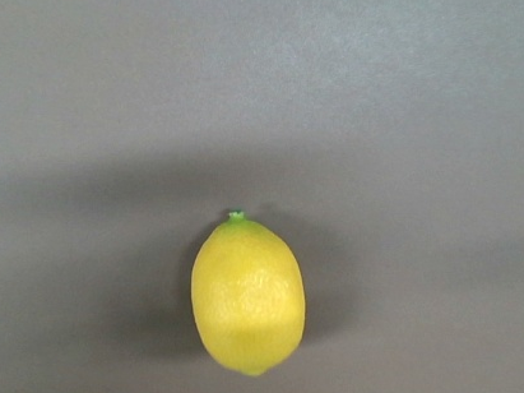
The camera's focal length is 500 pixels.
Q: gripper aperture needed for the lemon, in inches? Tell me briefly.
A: About 2.9 inches.
